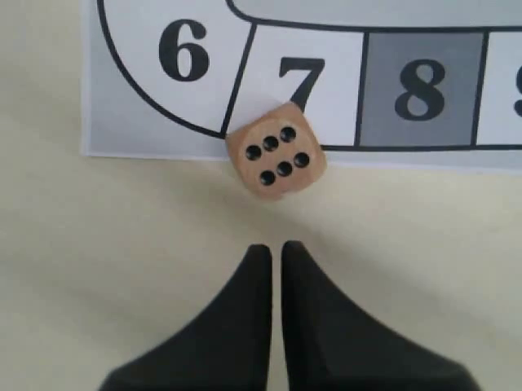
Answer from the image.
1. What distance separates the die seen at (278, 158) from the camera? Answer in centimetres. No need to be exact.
About 13 centimetres.
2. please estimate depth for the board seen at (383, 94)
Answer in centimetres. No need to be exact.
About 16 centimetres.
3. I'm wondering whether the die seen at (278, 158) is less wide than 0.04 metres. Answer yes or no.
Yes.
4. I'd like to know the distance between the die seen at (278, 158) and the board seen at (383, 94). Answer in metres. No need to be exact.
About 0.06 metres.
